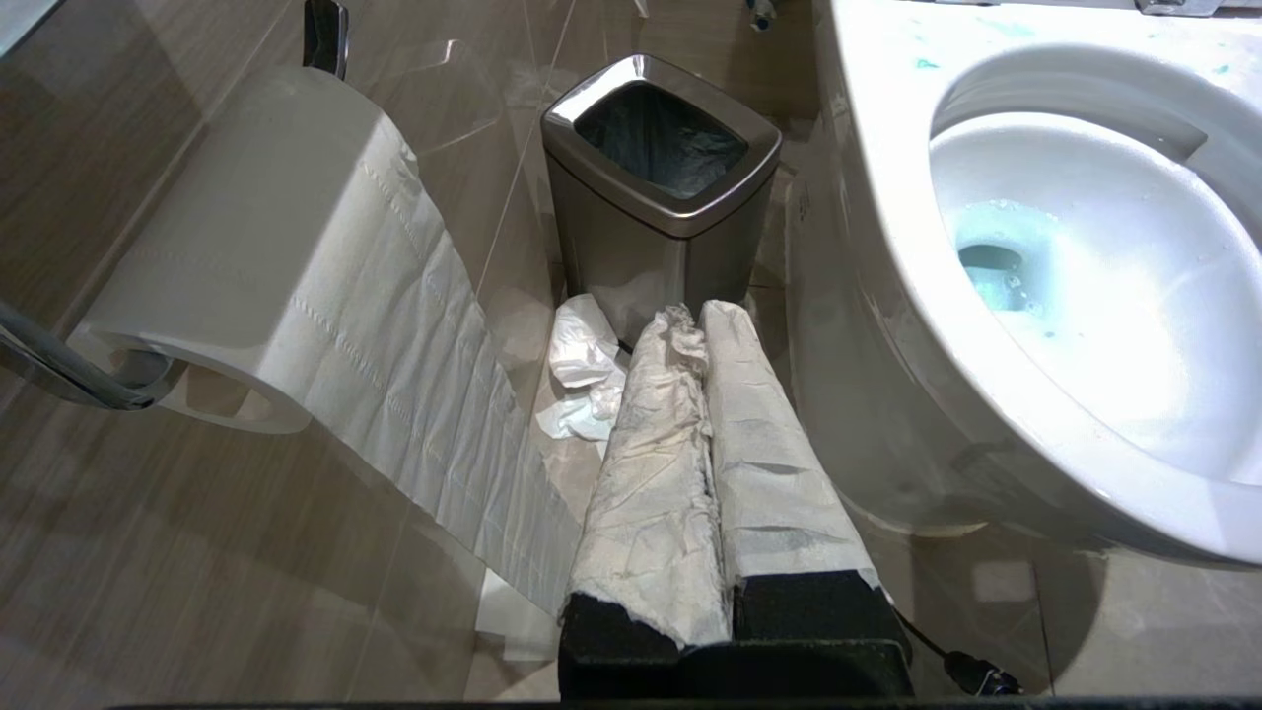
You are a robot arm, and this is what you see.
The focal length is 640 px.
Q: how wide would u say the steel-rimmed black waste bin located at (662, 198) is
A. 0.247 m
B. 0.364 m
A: A. 0.247 m
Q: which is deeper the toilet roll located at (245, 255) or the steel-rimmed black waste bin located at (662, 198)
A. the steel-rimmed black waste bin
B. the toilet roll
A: A. the steel-rimmed black waste bin
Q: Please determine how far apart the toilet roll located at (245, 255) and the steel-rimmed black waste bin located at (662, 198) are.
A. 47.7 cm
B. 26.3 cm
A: A. 47.7 cm
